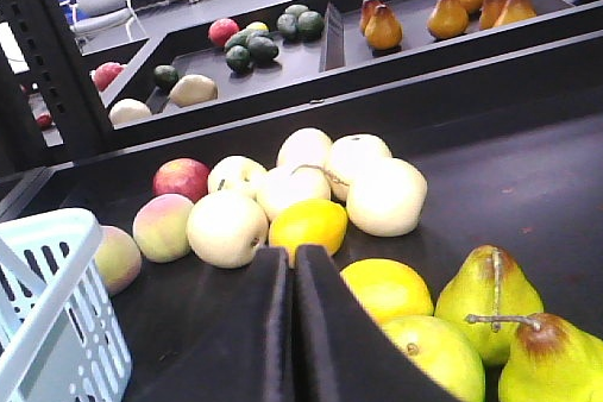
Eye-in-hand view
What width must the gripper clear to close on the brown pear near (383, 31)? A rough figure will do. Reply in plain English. A gripper closing on the brown pear near (383, 31) needs an opening of about 7 centimetres.
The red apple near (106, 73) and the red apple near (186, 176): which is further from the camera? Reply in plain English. Out of the red apple near (106, 73) and the red apple near (186, 176), the one further from the camera is the red apple near (106, 73).
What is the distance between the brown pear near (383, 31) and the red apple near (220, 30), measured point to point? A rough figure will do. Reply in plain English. The brown pear near (383, 31) and the red apple near (220, 30) sit about 52 centimetres from each other.
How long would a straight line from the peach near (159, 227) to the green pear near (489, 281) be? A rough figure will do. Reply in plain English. Measured in 3D, the distance from the peach near (159, 227) to the green pear near (489, 281) is 38 centimetres.
